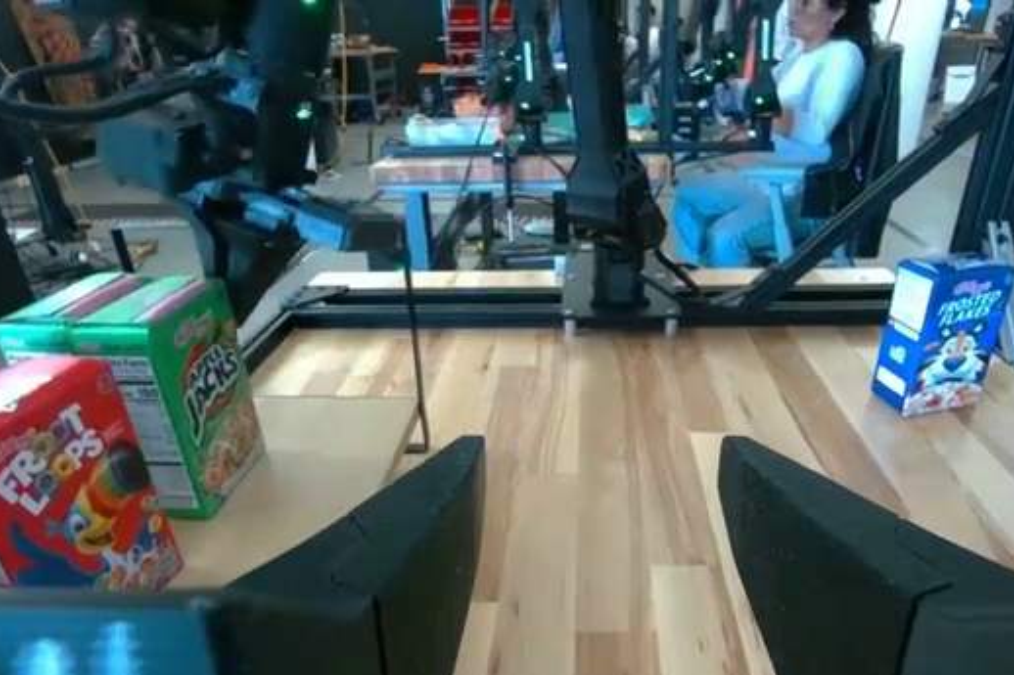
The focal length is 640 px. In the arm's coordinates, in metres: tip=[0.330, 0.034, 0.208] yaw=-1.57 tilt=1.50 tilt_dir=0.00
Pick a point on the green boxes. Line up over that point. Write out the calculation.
Green boxes: at (159, 392)
Where the gripper would land: below the image
Error right in the image ≈ -0.215 m
Error up in the image ≈ 0.192 m
Image right, in the arm's axes = (cos(yaw), sin(yaw)) = (cos(-1.57), sin(-1.57)) = (0.001, -1.000)
Image up, in the arm's axes = (-sin(yaw), cos(yaw)) = (1.000, 0.001)
Move = error right × image right + error up × image up = -0.215 × (0.001, -1.000) + 0.192 × (1.000, 0.001) = (0.192, 0.215) m
Target = tip + move = (0.330, 0.034) + (0.192, 0.215) = (0.522, 0.249) m
Distance to move = √(0.192² + 0.215²) = 0.288 m
Lined up already (within 0.02 m)? 0.288 ≥ 0.02, so no
